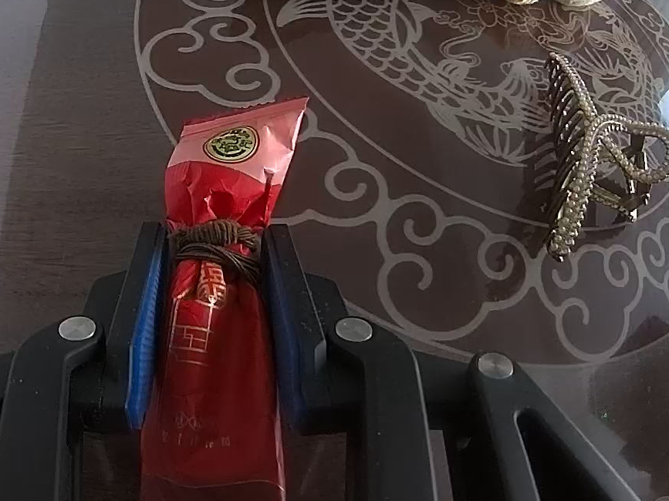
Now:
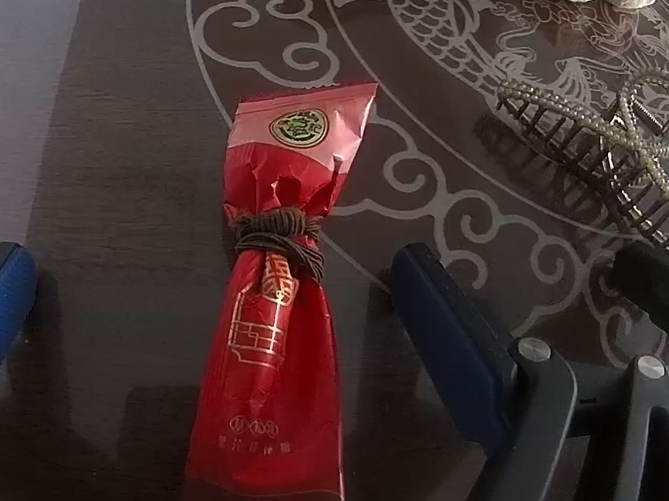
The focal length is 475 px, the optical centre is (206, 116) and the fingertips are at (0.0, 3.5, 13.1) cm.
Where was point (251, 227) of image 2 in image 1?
[187, 239]
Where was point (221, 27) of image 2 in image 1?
[167, 53]
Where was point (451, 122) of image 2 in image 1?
[394, 131]
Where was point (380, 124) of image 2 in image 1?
[319, 137]
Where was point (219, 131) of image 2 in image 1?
[165, 152]
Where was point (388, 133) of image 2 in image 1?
[328, 145]
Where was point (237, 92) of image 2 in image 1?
[182, 115]
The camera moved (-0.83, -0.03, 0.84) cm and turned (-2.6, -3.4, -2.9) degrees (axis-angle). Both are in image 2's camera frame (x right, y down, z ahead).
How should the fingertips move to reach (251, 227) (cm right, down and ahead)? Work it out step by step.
Same point in image 1: (187, 239)
Lens distortion: small
Without the rotation = (187, 239) rotated by (2.6, 3.4, 2.9) degrees = (210, 216)
Shift in x = 210 − 251 = -41 px
Pixels from centre = 210 − 206 = 4 px
Depth = (focal length × move right − pixels from centre × move ahead) / shift = (475 × (-0.83) − 4 × 0.84) / (-41) = (-394.25 − 3.36) / (-41) = -397.61 / (-41) = 9.7 cm
Right of the camera = (x − centre x) × depth / focal length = (251 − 206) × 9.7 / 475 = 0.9 cm
Down from the camera = (y − centre y) × depth / focal length = (227 − 116) × 9.7 / 475 = 2.3 cm
From the fingertips = (right, down, depth) − fingertips = (0.9, 2.3, 9.7) − (0.0, 3.5, 13.1) = (0.9, -1.2, -3.4) cm
Would the fingertips close on that exact spot? no
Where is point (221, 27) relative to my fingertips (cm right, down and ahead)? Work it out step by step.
Same point in image 1: (167, 53)
Lens distortion: small
Without the rotation = (167, 53) rotated by (2.6, 3.4, 2.9) degrees = (199, 30)
Shift in x = 199 − 221 = -22 px
Pixels from centre = 199 − 206 = -7 px
Depth = (focal length × move right − pixels from centre × move ahead) / shift = (475 × (-0.83) − (-7) × 0.84) / (-22) = (-394.25 − (-5.88)) / (-22) = -388.37 / (-22) = 17.7 cm
Right of the camera = (x − centre x) × depth / focal length = (221 − 206) × 17.7 / 475 = 0.6 cm
Down from the camera = (y − centre y) × depth / focal length = (27 − 116) × 17.7 / 475 = -3.3 cm
From the fingertips = (right, down, depth) − fingertips = (0.6, -3.3, 17.7) − (0.0, 3.5, 13.1) = (0.6, -6.8, 4.6) cm
Would the fingertips close on that exact spot? no
